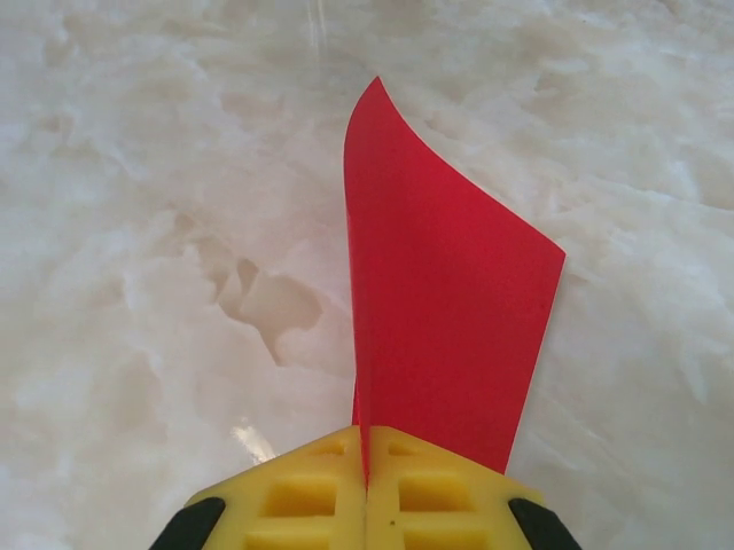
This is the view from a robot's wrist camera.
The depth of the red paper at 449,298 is 16.0 cm.
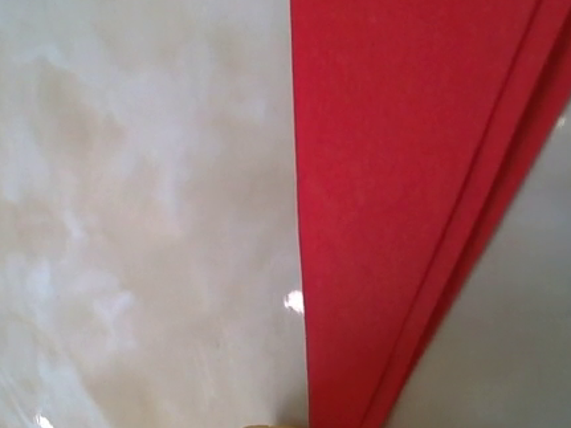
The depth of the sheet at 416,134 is 6.8 cm.
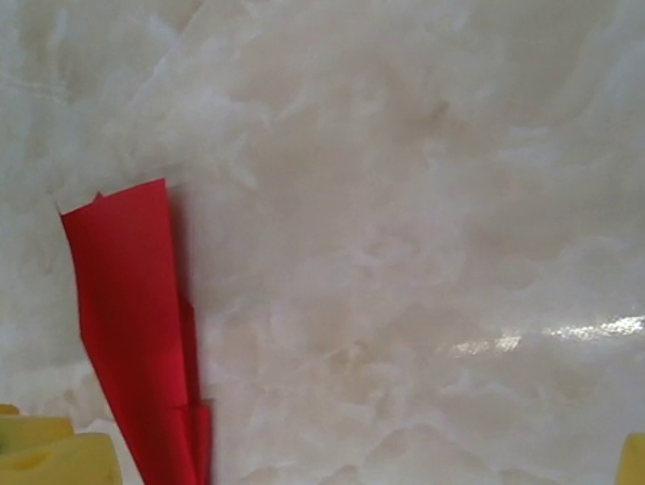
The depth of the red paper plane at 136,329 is 25.5 cm.
